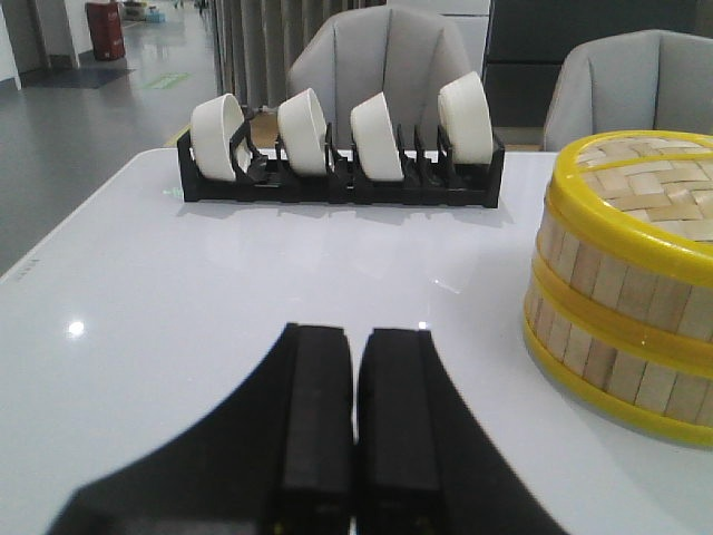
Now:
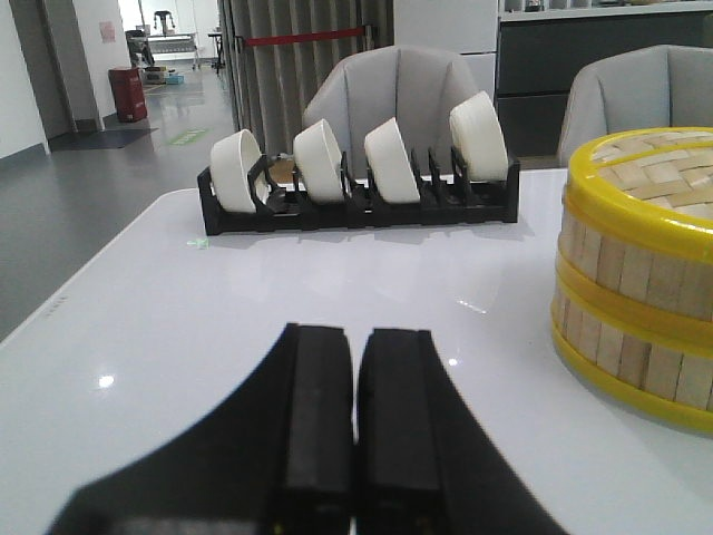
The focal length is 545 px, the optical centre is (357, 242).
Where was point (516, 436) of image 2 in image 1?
hidden
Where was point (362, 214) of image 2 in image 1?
[344, 190]
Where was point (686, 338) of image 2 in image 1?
[651, 348]
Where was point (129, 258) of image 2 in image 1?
[105, 220]
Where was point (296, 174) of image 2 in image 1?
[279, 144]
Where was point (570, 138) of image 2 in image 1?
[557, 120]
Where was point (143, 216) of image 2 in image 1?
[119, 175]
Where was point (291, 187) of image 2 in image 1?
[273, 155]
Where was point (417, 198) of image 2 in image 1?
[400, 177]
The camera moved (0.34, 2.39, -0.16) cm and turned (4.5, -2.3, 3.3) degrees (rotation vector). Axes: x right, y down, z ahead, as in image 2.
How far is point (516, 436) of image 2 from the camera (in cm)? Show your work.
In image 1: hidden, so can't triangulate
Depth ≈ 35.6 cm
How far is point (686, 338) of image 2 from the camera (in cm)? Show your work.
In image 1: (651, 348)
Lens distortion: small
With the camera's turn undone = (651, 348) rotated by (-4.5, 2.3, -3.3) degrees = (693, 378)
Shift in y = 378 - 338 = 40 px
Pixels from centre = 378 - 242 = 136 px
Depth = (focal length × move down - pixels from centre × move ahead) / shift = (545 × 2.39 - 136 × (-0.16)) / 40 = (1302.55 - (-21.76)) / 40 = 1324.31 / 40 = 33.1 cm
